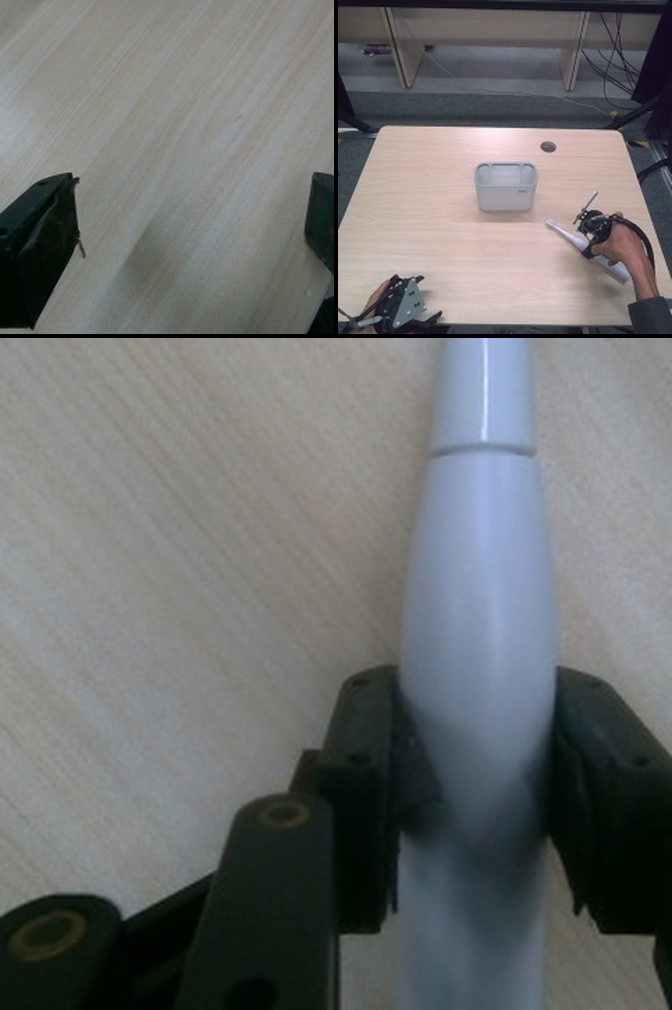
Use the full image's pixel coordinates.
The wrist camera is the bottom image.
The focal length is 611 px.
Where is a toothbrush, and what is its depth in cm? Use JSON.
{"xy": [480, 619], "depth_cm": 8.0}
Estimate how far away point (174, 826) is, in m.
0.12
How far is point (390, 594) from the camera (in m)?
0.11
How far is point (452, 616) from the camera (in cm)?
8.1
